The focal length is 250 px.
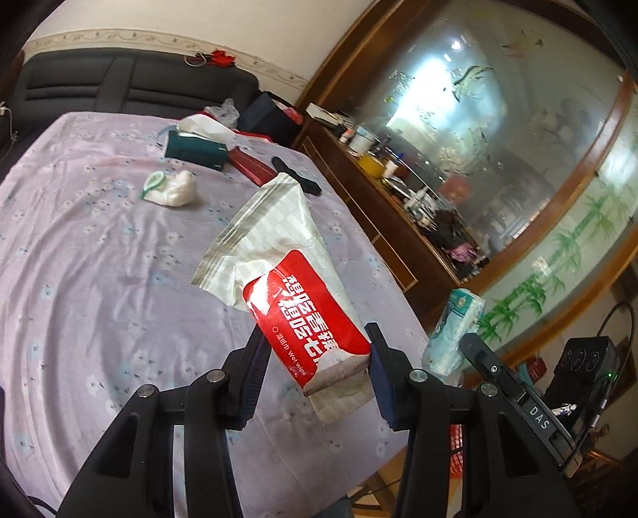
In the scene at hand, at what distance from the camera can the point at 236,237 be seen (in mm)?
115

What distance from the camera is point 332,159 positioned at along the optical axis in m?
1.024

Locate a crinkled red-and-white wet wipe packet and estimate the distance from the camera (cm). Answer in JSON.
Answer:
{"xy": [303, 311], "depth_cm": 10.1}

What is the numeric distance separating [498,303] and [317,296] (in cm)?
82.7

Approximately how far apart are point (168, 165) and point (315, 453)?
538 mm

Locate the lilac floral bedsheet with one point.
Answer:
(100,247)

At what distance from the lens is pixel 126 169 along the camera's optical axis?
33.8 cm

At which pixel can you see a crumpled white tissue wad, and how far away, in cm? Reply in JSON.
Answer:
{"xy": [172, 189], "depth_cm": 33.4}

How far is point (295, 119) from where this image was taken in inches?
48.77

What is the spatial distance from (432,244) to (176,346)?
721mm

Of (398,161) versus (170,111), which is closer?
(398,161)

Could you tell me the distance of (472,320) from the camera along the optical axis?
17.6 cm

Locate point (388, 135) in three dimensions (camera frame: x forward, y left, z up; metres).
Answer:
(1.003, -0.333, 0.613)

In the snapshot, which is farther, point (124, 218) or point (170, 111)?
point (170, 111)

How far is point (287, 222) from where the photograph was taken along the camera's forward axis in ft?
0.361

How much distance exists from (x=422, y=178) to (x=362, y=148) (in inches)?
11.78

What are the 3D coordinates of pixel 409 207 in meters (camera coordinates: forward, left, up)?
(0.777, -0.314, 0.200)

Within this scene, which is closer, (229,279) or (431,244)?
(229,279)

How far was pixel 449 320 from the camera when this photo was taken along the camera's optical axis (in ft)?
0.604

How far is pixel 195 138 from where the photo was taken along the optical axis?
1.420ft
